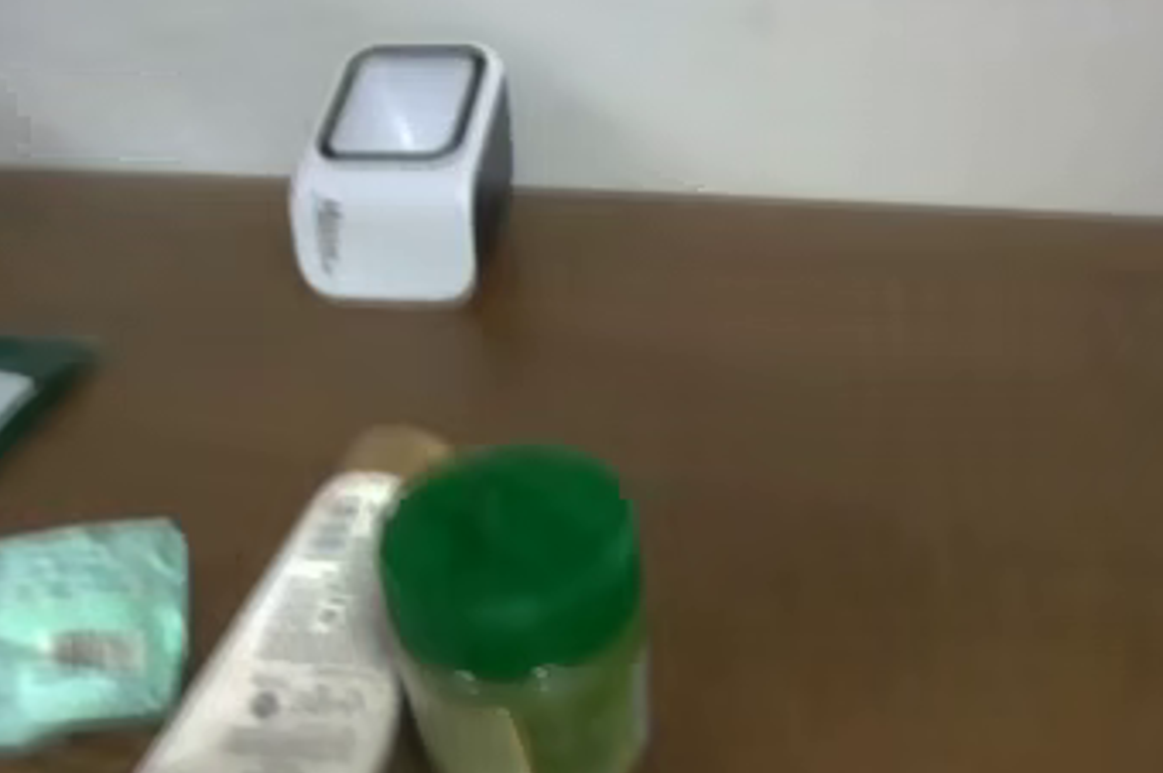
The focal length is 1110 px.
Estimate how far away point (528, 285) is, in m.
0.56
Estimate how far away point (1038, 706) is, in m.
0.33
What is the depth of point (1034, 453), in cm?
42.9
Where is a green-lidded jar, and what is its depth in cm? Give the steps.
Pixel: (507, 559)
Edge pixels: (404, 648), (641, 616)
Size in the image = √((641 − 404)² + (648 − 616)²) = 239 px
Real size ≈ 6.0 cm
Depth = focal length × real size / size in the image = 1110 × 6.0 / 239 = 27.9 cm
